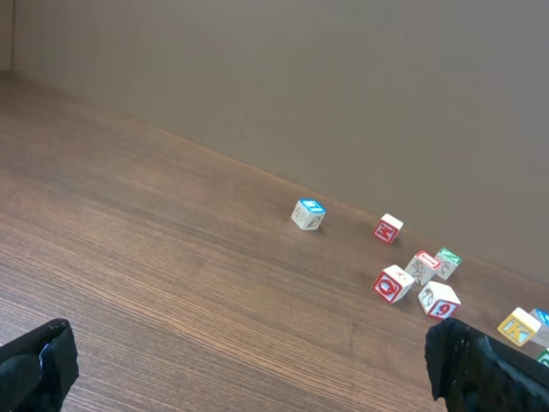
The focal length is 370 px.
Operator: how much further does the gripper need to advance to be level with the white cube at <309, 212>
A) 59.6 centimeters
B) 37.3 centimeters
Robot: B)
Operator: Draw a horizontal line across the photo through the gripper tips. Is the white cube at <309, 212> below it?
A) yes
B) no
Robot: B)
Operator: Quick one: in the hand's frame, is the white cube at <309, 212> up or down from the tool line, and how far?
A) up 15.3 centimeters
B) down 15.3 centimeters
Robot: B)
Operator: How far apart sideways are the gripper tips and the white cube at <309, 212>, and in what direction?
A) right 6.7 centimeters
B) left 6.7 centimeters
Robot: A)
